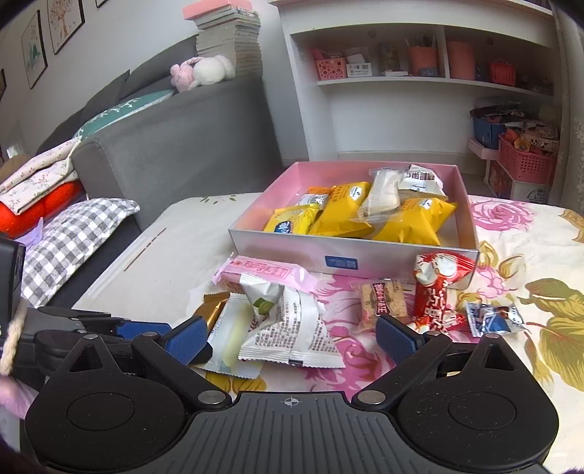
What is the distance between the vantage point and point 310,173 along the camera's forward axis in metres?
0.42

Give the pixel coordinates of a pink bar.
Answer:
(266, 272)

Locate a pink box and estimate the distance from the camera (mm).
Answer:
(350, 255), 245 mm

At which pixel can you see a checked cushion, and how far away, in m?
(69,237), 0.369 m

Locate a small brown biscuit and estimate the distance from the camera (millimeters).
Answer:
(383, 302), 204 millimeters

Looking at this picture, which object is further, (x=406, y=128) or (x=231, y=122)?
(x=406, y=128)

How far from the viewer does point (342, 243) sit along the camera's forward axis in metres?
0.24

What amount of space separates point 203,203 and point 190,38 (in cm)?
85.5

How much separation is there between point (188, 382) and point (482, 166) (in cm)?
135.6

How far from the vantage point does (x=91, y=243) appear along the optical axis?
0.39 m

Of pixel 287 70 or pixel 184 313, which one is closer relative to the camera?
pixel 184 313

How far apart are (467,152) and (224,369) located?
127.9 centimetres

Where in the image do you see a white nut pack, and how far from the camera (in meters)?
[288,328], 0.172 meters

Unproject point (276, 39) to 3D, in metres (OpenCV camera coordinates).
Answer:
(-0.065, -0.901, 0.894)

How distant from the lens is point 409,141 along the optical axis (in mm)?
1075

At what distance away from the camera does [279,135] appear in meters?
1.17

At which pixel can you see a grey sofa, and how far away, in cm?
(175, 134), 60.6 cm

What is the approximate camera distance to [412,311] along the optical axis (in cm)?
19.9

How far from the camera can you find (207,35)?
73.8 cm

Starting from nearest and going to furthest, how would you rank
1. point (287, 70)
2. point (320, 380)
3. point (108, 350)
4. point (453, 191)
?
point (108, 350) < point (320, 380) < point (453, 191) < point (287, 70)

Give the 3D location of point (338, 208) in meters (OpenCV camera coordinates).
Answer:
(0.050, -0.048, 0.291)

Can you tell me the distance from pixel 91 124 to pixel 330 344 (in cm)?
84.3

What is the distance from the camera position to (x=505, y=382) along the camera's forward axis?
0.05 meters
